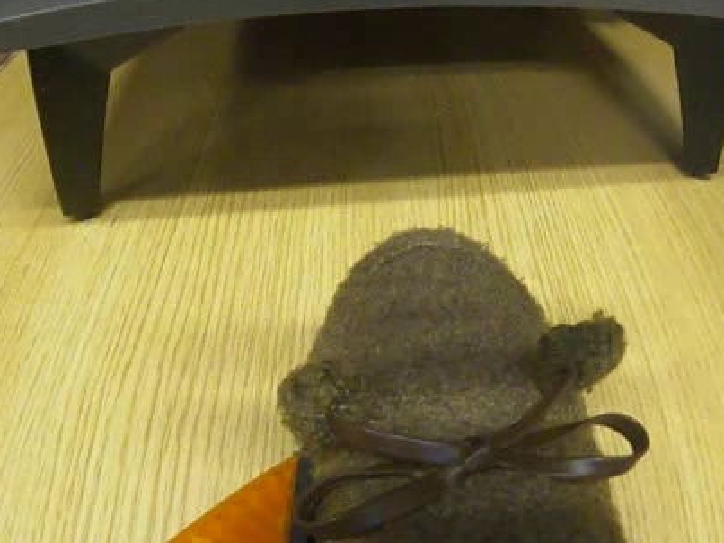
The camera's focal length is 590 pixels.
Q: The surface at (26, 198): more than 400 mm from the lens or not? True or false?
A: false
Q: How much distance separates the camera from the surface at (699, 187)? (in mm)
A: about 265 mm
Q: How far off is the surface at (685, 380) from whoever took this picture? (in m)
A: about 0.196 m
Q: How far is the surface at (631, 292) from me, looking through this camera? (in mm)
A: about 226 mm
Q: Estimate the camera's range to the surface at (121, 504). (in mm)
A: about 174 mm
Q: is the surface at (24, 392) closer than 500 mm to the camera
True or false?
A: true
